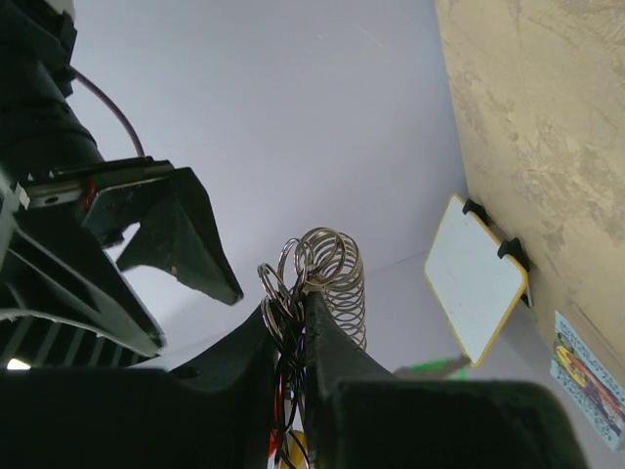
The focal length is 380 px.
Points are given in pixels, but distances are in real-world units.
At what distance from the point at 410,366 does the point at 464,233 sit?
297 millimetres

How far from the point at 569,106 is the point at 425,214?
0.552 metres

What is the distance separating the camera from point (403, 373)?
0.786 m

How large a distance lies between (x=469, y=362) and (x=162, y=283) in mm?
706

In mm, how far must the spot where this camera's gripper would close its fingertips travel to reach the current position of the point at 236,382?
85

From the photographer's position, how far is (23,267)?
0.184m

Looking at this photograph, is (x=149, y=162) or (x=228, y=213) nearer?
(x=149, y=162)

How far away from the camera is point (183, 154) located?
71.0 centimetres

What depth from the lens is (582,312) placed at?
1.600 ft

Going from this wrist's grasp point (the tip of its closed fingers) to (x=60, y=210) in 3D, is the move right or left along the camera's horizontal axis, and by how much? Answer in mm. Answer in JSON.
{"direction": "left", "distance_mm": 103}

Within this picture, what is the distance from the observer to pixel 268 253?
90.5 cm

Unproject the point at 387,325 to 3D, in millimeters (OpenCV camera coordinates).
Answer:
(161, 203, 876)

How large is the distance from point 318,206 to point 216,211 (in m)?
0.220

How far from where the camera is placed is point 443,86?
2.258ft

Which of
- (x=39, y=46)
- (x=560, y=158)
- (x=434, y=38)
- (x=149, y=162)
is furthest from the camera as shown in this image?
(x=434, y=38)

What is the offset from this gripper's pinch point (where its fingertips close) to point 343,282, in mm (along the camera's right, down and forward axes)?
(19, -6, 8)

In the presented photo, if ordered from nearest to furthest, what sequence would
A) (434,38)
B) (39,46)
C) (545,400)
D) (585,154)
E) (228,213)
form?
(545,400) → (39,46) → (585,154) → (434,38) → (228,213)

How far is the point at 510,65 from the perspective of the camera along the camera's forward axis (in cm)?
41.3

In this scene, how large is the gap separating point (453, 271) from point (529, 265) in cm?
17.3

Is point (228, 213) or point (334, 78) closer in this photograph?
point (334, 78)

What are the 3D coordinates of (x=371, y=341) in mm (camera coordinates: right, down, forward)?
(123, 236, 865)

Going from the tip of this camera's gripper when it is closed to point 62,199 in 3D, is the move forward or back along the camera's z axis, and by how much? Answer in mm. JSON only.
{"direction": "forward", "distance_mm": 28}

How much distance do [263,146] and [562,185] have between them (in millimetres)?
498

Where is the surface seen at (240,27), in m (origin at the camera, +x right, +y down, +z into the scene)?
(-0.119, -0.325, 0.583)

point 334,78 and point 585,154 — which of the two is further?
point 334,78

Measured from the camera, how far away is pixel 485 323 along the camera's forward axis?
0.647m

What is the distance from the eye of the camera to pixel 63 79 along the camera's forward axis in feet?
0.908
